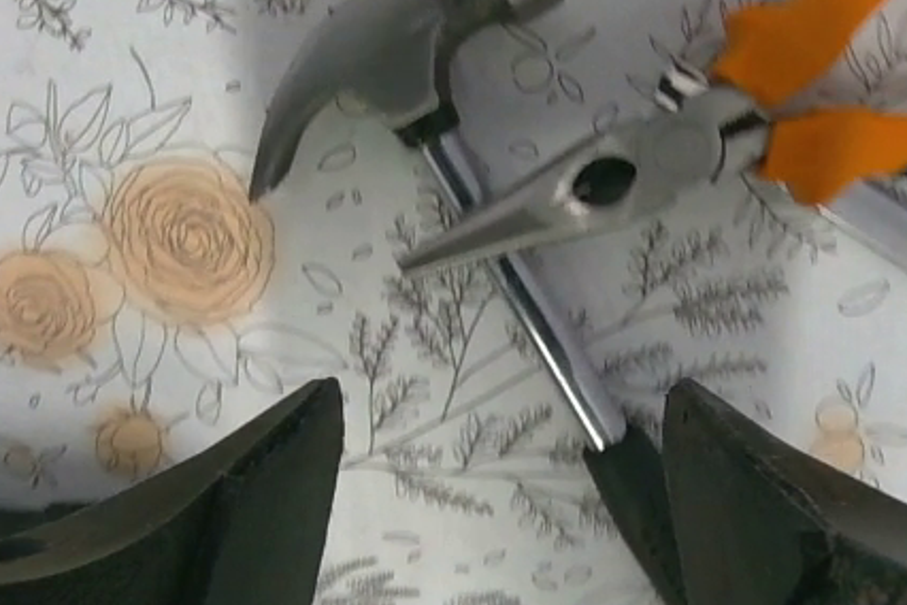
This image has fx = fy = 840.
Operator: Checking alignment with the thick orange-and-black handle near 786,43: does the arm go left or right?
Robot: right
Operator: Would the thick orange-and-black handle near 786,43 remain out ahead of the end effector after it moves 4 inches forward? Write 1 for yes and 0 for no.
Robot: 0
